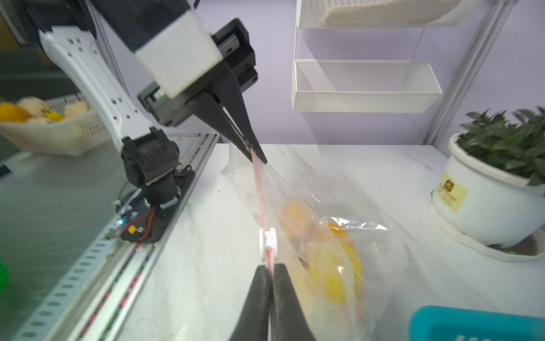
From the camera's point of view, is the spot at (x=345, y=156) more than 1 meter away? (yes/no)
No
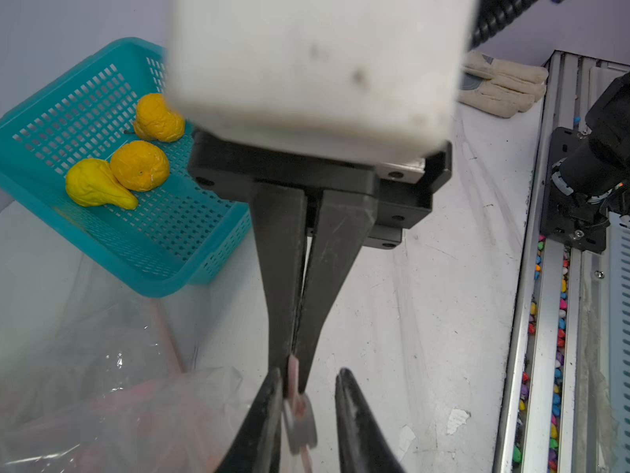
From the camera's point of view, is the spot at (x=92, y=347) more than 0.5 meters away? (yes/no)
No
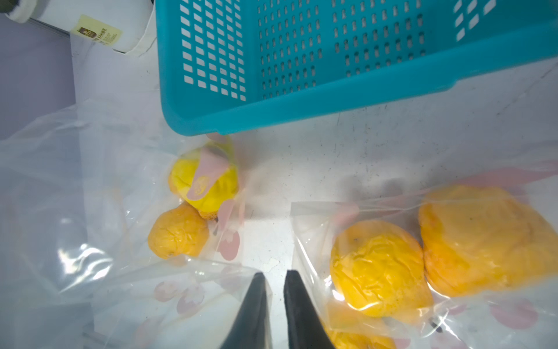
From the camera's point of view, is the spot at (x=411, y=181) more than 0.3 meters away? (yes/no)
No
